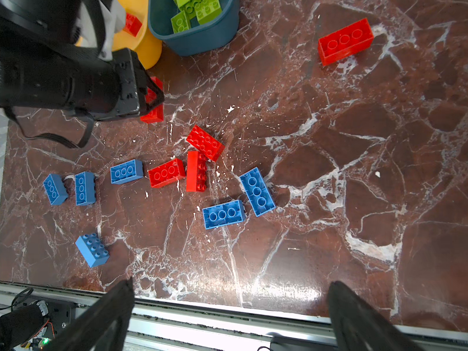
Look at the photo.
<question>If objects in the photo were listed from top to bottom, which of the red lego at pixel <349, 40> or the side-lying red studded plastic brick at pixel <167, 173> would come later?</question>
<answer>the side-lying red studded plastic brick</answer>
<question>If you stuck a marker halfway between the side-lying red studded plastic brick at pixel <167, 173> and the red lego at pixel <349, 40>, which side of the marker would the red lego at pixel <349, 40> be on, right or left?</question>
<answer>right</answer>
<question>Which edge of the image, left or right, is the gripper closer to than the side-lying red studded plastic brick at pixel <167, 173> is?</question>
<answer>right</answer>
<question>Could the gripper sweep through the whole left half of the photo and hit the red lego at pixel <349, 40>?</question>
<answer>no</answer>
